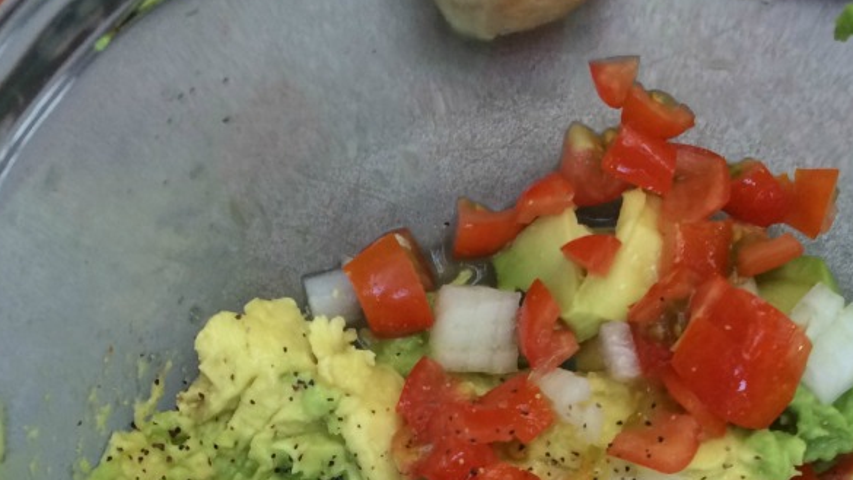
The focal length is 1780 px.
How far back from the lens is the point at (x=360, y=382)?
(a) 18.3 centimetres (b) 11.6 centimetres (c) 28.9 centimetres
c
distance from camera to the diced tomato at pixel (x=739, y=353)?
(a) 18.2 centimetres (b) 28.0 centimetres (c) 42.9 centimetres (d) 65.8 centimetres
b
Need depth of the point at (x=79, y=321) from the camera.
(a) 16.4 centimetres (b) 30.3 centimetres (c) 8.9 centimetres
b
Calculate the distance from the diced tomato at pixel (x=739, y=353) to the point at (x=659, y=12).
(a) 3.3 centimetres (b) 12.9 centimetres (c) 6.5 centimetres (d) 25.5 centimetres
c
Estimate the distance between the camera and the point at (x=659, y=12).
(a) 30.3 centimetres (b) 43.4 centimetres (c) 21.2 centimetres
a
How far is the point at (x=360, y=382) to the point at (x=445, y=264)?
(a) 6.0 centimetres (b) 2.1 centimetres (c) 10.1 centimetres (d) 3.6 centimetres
d
